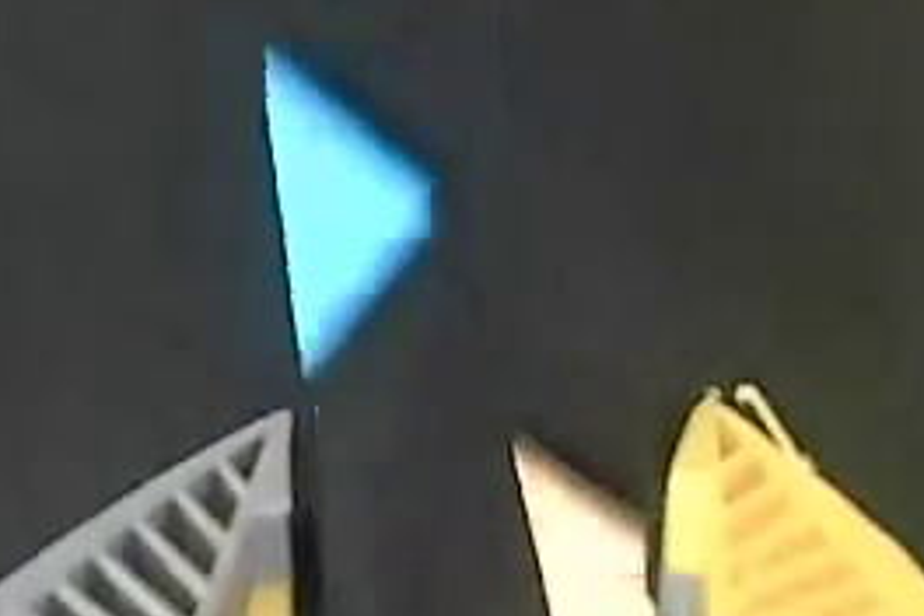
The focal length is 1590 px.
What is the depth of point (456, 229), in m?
0.247
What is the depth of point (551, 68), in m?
0.240
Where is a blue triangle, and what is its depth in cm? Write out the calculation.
Position in the image: (348, 215)
Edges: (280, 213), (433, 194)
Size in pixels = √((433 − 280)² + (213 − 194)²) = 154 px
True size ≈ 2.4 cm
Distance = focal length × true size ÷ size in pixels = 1590 × 2.4 ÷ 154 = 24.8 cm
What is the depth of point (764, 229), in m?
0.239
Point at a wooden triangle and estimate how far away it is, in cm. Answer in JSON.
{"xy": [586, 579], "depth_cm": 25.6}
